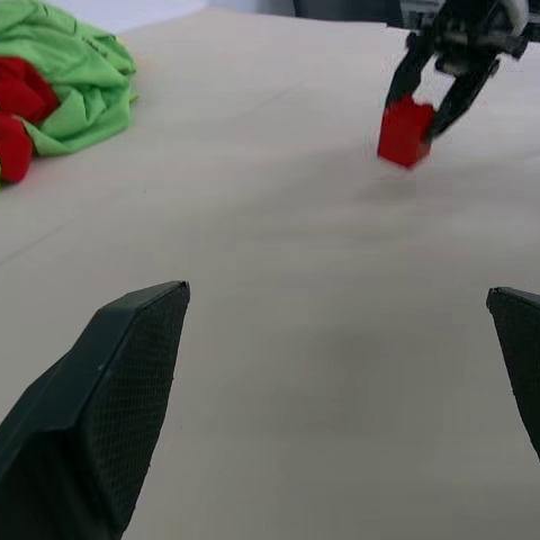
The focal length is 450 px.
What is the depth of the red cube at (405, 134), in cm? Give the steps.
Physical size ≈ 5.2 cm
Opposite edges: (401, 166), (411, 95)
Apparent size = √((411 − 401)² + (166 − 95)²) = 72 px
Distance from the camera = focal length × physical size ÷ apparent size = 450 × 5.2 ÷ 72 = 32.5 cm
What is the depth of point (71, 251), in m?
0.274
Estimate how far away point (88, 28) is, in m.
0.402
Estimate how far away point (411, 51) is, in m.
0.329
